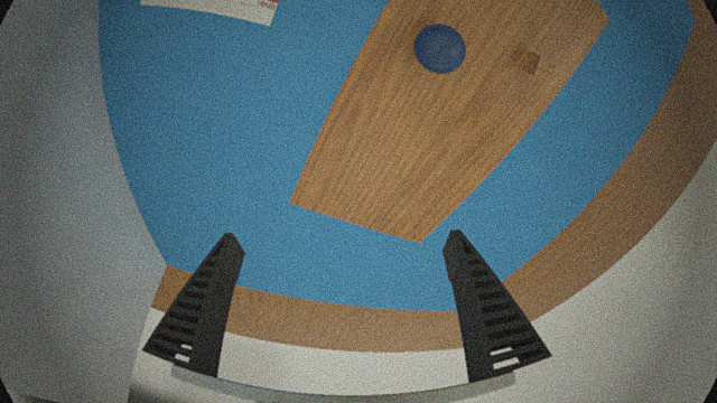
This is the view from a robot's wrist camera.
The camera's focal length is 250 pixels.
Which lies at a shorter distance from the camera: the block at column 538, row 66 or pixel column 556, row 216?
the block at column 538, row 66

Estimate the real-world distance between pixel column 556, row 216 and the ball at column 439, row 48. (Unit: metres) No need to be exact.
0.52m

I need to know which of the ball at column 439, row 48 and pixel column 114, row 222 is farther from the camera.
pixel column 114, row 222

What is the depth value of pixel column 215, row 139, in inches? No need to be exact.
13in

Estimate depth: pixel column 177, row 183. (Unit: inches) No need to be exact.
15in

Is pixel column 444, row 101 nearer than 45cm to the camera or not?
yes

